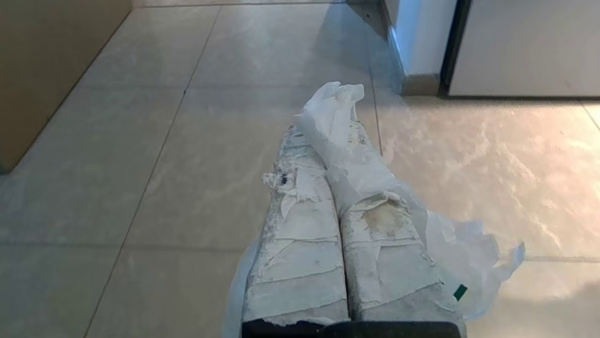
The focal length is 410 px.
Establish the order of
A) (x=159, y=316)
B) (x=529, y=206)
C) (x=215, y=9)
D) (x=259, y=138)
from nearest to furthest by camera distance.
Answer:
(x=159, y=316), (x=529, y=206), (x=259, y=138), (x=215, y=9)

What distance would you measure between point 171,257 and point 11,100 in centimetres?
65.9

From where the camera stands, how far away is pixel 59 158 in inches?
44.53

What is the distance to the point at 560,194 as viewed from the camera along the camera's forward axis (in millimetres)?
980

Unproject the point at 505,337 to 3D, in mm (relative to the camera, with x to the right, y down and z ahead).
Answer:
(378, 310, 763)

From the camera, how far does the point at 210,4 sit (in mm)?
1770

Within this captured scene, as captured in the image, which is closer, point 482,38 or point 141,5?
point 482,38

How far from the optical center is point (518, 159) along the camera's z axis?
3.483ft

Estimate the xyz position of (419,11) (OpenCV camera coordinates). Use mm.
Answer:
(323, -426, 1088)

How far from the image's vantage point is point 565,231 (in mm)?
909

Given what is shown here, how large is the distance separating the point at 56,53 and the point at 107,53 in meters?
0.26

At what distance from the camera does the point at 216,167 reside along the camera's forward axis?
1.08 m

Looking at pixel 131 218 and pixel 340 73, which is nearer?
pixel 131 218

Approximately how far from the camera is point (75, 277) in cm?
87.5

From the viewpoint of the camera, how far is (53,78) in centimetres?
124.9

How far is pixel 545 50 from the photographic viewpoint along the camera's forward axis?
1.10m

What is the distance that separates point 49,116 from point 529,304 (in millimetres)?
1371

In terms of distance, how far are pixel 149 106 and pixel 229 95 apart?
0.835ft

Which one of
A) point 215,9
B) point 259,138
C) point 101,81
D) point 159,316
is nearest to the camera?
point 159,316

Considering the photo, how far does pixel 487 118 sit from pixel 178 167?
884mm

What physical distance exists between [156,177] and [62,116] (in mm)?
455

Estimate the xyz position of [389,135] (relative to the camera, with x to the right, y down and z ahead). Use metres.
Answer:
(0.249, -0.093, 1.141)

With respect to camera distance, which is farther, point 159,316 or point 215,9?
point 215,9
